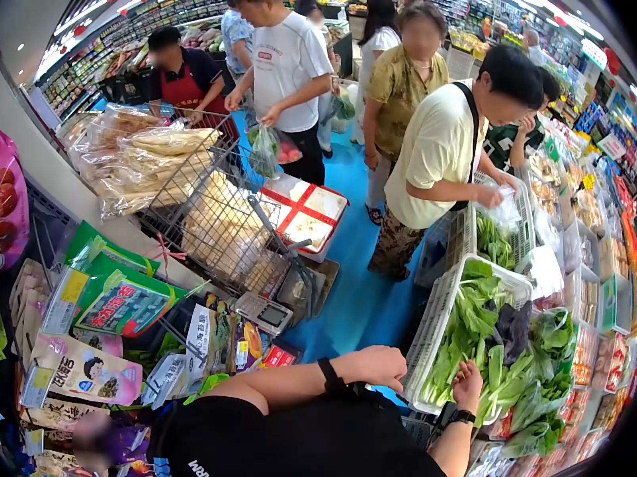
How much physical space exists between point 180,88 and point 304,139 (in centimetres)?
84.3

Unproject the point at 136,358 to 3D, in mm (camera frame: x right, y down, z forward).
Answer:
(-563, 392, 542)

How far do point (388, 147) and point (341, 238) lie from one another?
83.4 centimetres

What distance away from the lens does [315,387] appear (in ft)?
1.312

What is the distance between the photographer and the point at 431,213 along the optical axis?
3.160ft

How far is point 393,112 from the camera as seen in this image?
41.03 inches

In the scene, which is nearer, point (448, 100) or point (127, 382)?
point (127, 382)

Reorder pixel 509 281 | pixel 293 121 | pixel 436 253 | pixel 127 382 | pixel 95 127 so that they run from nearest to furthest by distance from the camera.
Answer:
1. pixel 127 382
2. pixel 95 127
3. pixel 509 281
4. pixel 293 121
5. pixel 436 253

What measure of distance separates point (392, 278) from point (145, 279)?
1.630 m

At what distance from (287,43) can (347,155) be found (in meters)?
1.576

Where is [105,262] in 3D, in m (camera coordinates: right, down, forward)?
(-0.240, 0.031, 0.197)

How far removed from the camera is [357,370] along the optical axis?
1.341ft

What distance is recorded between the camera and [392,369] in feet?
1.377

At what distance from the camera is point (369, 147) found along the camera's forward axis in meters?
1.188

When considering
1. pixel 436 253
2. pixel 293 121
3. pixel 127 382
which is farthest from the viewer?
pixel 436 253

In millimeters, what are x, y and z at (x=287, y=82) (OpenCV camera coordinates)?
(-135, -751, 999)

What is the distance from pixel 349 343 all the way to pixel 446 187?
1.261m

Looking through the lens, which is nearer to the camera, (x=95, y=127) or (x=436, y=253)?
(x=95, y=127)

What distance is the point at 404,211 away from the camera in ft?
3.293

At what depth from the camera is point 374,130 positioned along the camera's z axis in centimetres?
113.2

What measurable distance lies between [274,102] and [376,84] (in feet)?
1.655

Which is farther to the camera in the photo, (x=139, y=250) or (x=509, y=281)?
(x=509, y=281)

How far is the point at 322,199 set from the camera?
1539 millimetres
